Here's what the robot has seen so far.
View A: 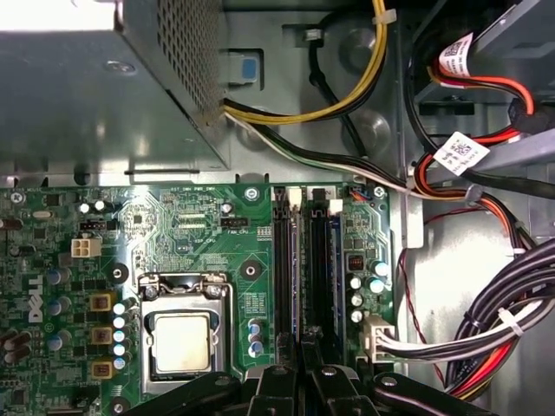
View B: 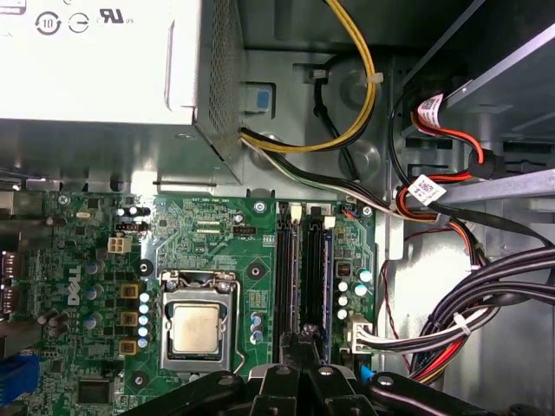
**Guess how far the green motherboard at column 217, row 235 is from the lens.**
~23.2 centimeters.

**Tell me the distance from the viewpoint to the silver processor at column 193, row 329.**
~22.4 centimeters.

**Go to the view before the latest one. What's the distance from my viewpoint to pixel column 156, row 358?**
~18.7 centimeters.

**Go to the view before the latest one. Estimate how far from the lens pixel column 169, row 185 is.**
~19.6 centimeters.

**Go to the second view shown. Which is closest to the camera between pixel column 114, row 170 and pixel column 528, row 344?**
Pixel column 114, row 170.

